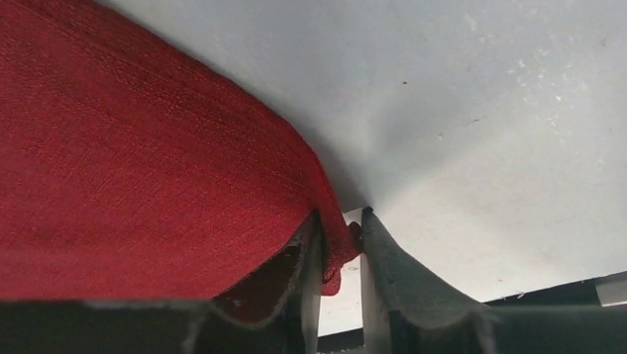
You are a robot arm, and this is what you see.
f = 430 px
Measured from the camera, the spot at (61, 170) sits behind the spot at (425, 302) by 60 mm.
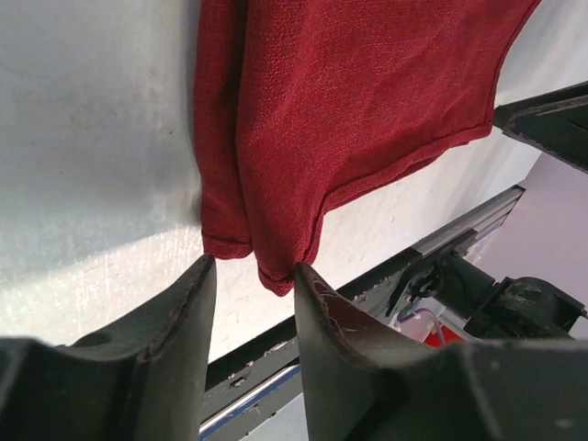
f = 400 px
Measured from the camera, the spot at (517, 35) sits behind the spot at (199, 398) by 168 mm.
